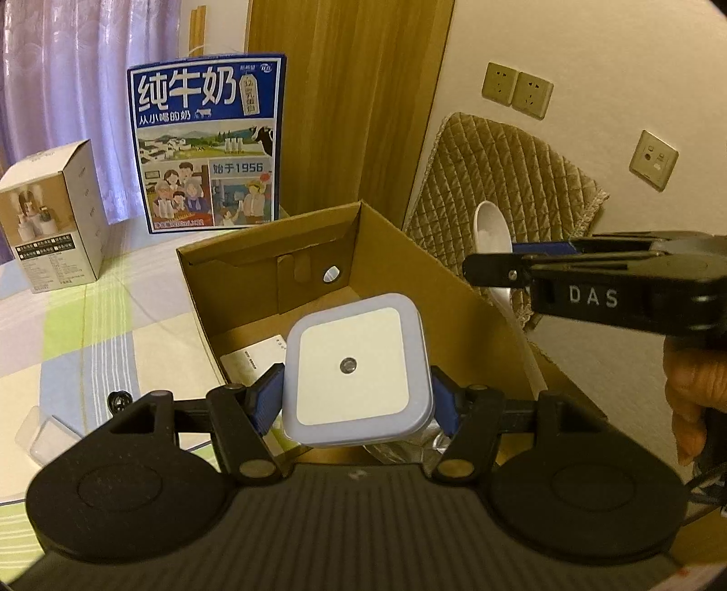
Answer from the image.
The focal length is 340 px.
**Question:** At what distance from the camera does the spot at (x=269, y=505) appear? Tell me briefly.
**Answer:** 0.050 m.

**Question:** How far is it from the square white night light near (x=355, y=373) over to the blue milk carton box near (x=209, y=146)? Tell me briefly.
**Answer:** That's roughly 0.435 m.

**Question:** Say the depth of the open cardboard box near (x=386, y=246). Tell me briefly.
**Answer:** 0.363 m from the camera.

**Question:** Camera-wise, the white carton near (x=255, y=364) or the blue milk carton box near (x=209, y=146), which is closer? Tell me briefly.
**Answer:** That would be the white carton.

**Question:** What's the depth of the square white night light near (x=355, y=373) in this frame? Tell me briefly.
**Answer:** About 0.124 m from the camera.

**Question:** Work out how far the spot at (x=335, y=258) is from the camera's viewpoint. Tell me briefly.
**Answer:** The camera is 0.407 m from the spot at (x=335, y=258).

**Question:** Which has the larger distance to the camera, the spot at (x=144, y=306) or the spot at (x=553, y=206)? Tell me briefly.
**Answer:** The spot at (x=553, y=206) is the more distant one.

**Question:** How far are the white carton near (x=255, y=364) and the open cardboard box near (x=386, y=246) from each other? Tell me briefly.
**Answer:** It's about 0.192 m.

